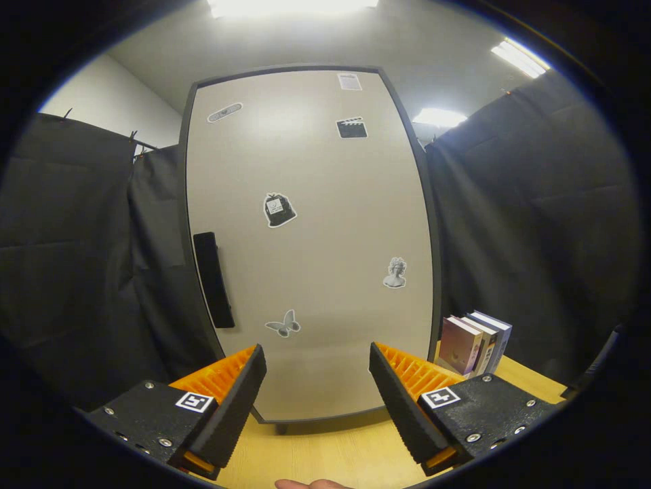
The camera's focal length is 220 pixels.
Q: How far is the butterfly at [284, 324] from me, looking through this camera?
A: Around 280 mm
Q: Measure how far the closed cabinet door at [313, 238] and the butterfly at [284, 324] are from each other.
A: Around 139 mm
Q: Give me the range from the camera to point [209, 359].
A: Around 884 mm
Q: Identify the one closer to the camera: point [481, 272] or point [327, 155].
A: Point [327, 155]
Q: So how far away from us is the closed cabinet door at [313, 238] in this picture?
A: Around 282 mm
